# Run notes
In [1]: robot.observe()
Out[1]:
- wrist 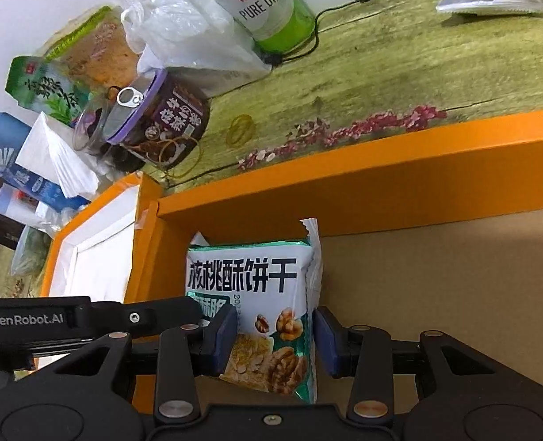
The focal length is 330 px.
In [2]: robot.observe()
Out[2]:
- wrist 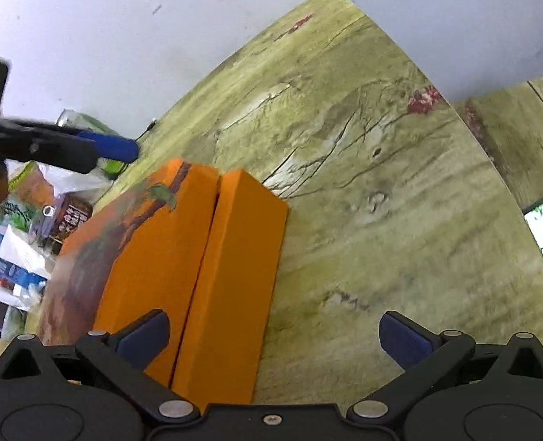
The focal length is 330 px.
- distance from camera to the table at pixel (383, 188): 0.194 meters
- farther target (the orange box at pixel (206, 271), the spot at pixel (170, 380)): the orange box at pixel (206, 271)
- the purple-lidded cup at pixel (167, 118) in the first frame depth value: 0.310 meters
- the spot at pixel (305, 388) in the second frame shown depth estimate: 0.165 meters
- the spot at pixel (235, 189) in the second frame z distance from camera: 0.200 meters
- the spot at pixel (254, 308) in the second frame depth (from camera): 0.197 meters
